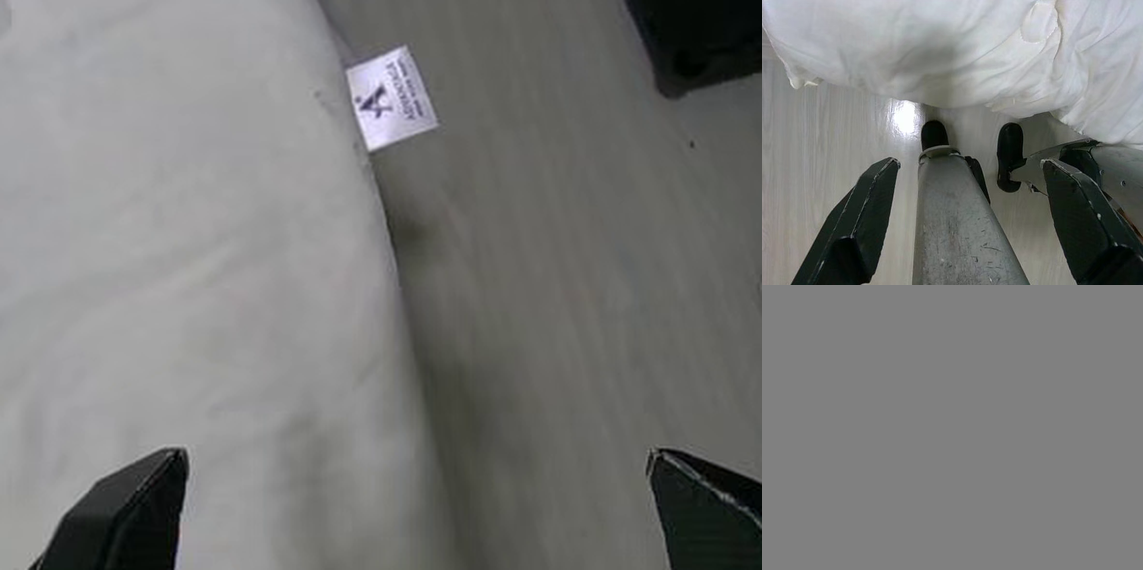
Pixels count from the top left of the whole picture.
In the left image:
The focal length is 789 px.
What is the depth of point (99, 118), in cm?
28.2
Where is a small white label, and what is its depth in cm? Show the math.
Pixel: (391, 97)
Edges: (356, 111), (422, 85)
Apparent size = sqrt((422 - 356)^2 + (111 - 85)^2) = 71 px
Actual size: about 2.6 cm
Depth = focal length * actual size / apparent size = 789 * 2.6 / 71 = 28.9 cm
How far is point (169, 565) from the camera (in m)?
0.10
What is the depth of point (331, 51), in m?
0.30
